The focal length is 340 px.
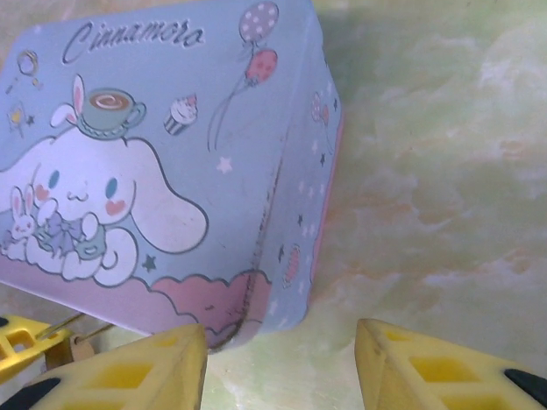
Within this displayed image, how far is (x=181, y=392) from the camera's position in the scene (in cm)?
7.2

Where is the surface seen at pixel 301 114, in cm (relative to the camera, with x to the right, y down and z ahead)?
(1.0, -3.2, 12.2)

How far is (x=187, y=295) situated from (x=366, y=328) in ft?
0.18

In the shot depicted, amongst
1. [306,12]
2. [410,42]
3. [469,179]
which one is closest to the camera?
[306,12]

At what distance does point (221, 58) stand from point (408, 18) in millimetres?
121

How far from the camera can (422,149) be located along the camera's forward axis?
16.6 centimetres

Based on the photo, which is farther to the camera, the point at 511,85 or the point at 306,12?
the point at 511,85

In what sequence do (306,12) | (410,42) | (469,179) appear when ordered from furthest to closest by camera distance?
1. (410,42)
2. (469,179)
3. (306,12)

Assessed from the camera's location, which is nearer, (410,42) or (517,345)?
(517,345)

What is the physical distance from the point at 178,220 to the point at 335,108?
95mm

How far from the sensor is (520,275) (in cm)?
13.8

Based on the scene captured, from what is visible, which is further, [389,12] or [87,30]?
[389,12]

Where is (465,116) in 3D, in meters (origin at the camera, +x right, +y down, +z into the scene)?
(0.092, -0.042, 0.162)

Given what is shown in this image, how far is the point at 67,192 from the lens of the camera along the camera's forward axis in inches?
5.49

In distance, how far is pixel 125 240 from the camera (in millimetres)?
121

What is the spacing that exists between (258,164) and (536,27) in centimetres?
15.7

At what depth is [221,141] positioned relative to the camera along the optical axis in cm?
11.7

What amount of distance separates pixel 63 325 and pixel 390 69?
23.1 cm

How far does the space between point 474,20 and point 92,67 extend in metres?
0.19

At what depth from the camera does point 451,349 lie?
72 millimetres

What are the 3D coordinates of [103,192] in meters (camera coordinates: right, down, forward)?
(-0.066, -0.005, 0.132)

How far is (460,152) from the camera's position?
0.16 meters

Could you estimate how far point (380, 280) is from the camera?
0.516 ft
